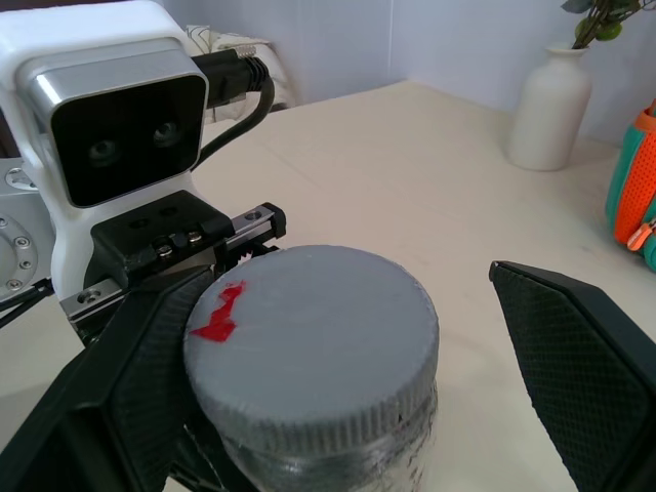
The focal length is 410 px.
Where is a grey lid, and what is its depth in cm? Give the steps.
Pixel: (313, 363)
Endpoints: (185, 351), (437, 351)
Size in the image = 437 - 185 = 252 px
Real size ~ 4.5 cm
Depth = focal length * real size / size in the image = 410 * 4.5 / 252 = 7.3 cm
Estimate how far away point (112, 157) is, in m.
0.110
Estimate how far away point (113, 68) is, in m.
0.096
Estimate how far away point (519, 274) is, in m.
0.090
